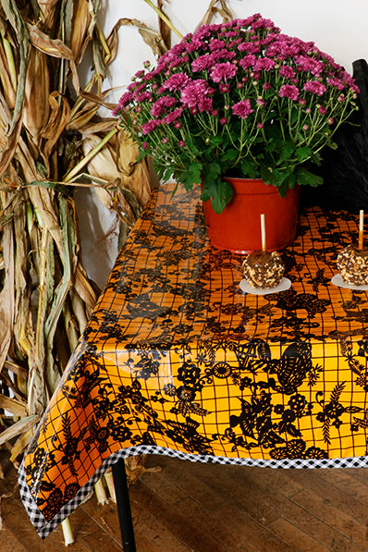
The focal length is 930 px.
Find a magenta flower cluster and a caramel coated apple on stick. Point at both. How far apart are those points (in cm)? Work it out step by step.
Magenta flower cluster: at (235, 97), depth ≈ 198.9 cm
Caramel coated apple on stick: at (263, 265), depth ≈ 188.1 cm
Offset in the image plane ≈ 36.4 cm
Depth offset = 198.9 - 188.1 = 10.8 cm
Distance = √(offset in the image plane² + depth offset²) = √(36.4² + 10.8²) = 38.0 cm
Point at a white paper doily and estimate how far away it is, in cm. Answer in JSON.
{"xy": [258, 291], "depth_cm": 190.3}
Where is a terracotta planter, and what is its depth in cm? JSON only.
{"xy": [248, 217], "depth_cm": 204.8}
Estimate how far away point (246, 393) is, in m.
1.748
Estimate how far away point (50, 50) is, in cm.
229.1
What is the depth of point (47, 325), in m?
2.471
